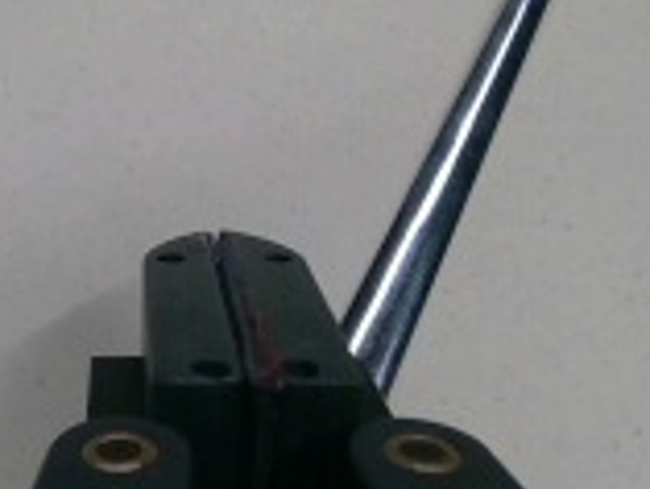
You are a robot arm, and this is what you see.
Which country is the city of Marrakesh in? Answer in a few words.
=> It's in Morocco.
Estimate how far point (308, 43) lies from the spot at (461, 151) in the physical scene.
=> 2.9cm
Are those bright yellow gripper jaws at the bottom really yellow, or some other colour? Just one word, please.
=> Black
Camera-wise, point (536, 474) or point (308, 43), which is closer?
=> point (536, 474)
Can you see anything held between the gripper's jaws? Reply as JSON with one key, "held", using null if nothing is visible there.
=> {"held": null}
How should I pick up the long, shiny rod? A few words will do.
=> Grip firmly; it may be slippery.
